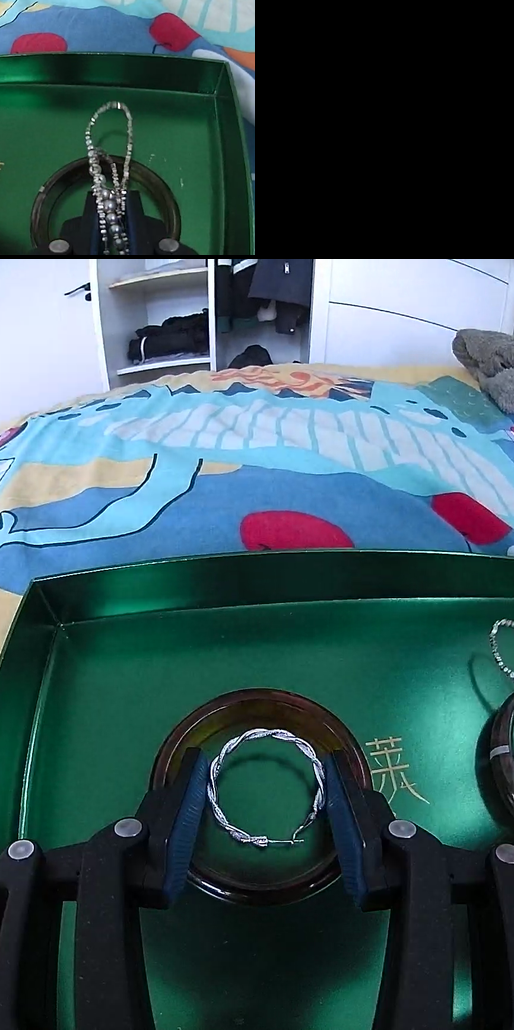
farther from viewpoint point (28, 96) vs point (39, 180) - point (28, 96)
larger camera distance point (187, 215) or point (131, 35) - point (131, 35)
estimated depth of point (239, 193) - 108 mm
point (23, 247) distance from lens - 114 mm
estimated depth of point (103, 201) - 106 mm
